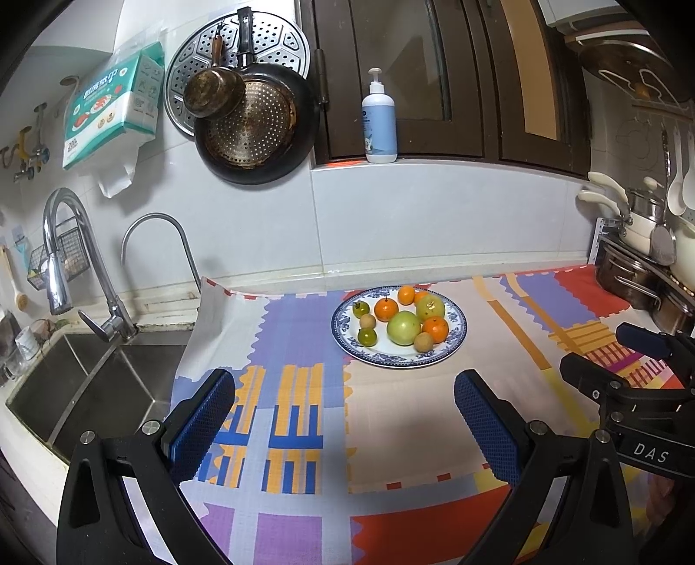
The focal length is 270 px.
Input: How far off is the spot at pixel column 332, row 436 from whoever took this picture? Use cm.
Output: 27.0 centimeters
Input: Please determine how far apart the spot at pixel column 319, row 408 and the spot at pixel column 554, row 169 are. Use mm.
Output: 758 millimeters
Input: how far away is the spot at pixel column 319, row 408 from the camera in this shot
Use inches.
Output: 12.1 inches
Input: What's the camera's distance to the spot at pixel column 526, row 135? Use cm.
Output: 43.8 centimeters
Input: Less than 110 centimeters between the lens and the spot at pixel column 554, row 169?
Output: yes
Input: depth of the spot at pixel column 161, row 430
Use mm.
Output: 62 millimeters
